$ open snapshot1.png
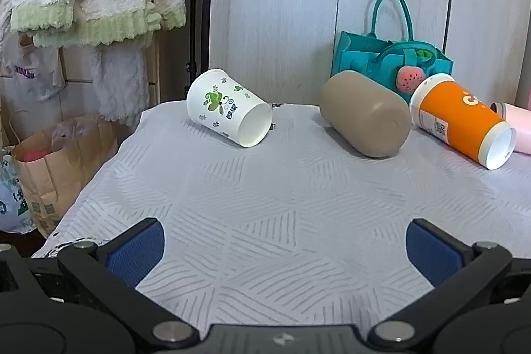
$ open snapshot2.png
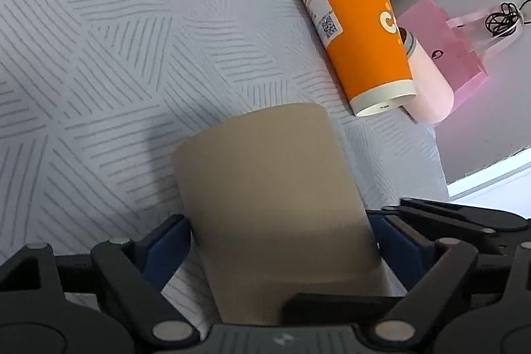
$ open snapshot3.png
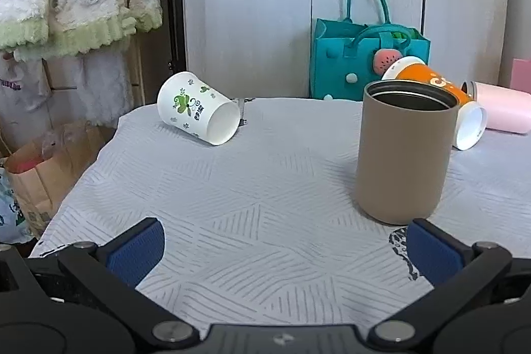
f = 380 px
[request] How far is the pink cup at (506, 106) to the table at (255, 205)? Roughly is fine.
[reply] The distance is about 14 inches.
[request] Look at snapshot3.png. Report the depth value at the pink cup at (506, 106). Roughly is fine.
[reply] It's about 17 inches away.
